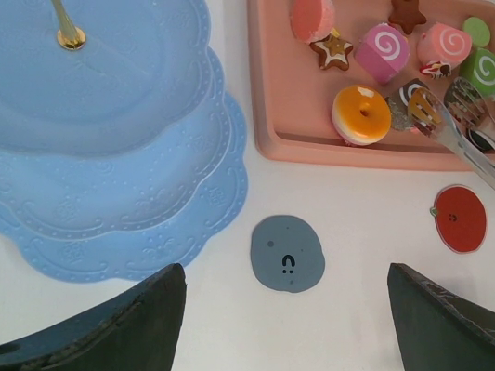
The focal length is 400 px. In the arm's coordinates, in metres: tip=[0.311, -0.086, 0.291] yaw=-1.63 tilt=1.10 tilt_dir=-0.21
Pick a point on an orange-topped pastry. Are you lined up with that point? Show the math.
Orange-topped pastry: pixel (361, 111)
Spot straight below the gripper: (215, 293)
Offset right in the image ≈ 0.151 m
Offset up in the image ≈ 0.200 m
Image right, in the arm's axes = (cos(yaw), sin(yaw)) = (cos(-1.63), sin(-1.63)) = (-0.059, -0.998)
Image up, in the arm's axes = (-sin(yaw), cos(yaw)) = (0.998, -0.059)
Move = offset right * image right + offset up * image up = 0.151 * (-0.059, -0.998) + 0.200 * (0.998, -0.059) = (0.191, -0.162) m
Target = tip + move = (0.311, -0.086) + (0.191, -0.162) = (0.502, -0.248) m
Distance to move = sqrt(0.191^2 + (-0.162)^2) = 0.250 m
Lined up (within 0.02 m)? 0.250 >= 0.02, so no
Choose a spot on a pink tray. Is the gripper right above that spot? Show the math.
Pink tray: pixel (295, 88)
Spot straight below the gripper: (215, 293)
Offset right in the image ≈ 0.082 m
Offset up in the image ≈ 0.233 m
Image right, in the arm's axes = (cos(yaw), sin(yaw)) = (cos(-1.63), sin(-1.63)) = (-0.059, -0.998)
Image up, in the arm's axes = (-sin(yaw), cos(yaw)) = (0.998, -0.059)
Move = offset right * image right + offset up * image up = 0.082 * (-0.059, -0.998) + 0.233 * (0.998, -0.059) = (0.228, -0.096) m
Target = tip + move = (0.311, -0.086) + (0.228, -0.096) = (0.539, -0.182) m
Distance to move = sqrt(0.228^2 + (-0.096)^2) = 0.247 m
Lined up (within 0.02 m)? 0.247 >= 0.02, so no
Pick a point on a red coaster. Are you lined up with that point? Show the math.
Red coaster: pixel (460, 211)
Spot straight below the gripper: (215, 293)
Offset right in the image ≈ 0.308 m
Offset up in the image ≈ 0.104 m
Image right, in the arm's axes = (cos(yaw), sin(yaw)) = (cos(-1.63), sin(-1.63)) = (-0.059, -0.998)
Image up, in the arm's axes = (-sin(yaw), cos(yaw)) = (0.998, -0.059)
Move = offset right * image right + offset up * image up = 0.308 * (-0.059, -0.998) + 0.104 * (0.998, -0.059) = (0.086, -0.314) m
Target = tip + move = (0.311, -0.086) + (0.086, -0.314) = (0.397, -0.400) m
Distance to move = sqrt(0.086^2 + (-0.314)^2) = 0.326 m
Lined up (within 0.02 m)? 0.326 >= 0.02, so no
